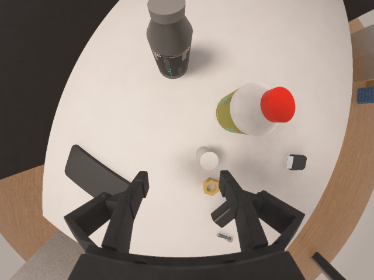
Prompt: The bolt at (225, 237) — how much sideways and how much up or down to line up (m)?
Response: 0.080 m right and 0.184 m down

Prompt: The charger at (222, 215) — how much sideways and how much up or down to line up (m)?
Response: 0.063 m right and 0.111 m down

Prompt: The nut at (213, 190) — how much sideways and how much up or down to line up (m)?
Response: 0.048 m right and 0.075 m down

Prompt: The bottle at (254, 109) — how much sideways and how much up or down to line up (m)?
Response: 0.064 m right and 0.063 m up

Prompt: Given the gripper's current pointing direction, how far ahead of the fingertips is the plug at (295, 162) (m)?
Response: ~0.095 m

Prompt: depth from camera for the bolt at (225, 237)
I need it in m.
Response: ~0.254 m

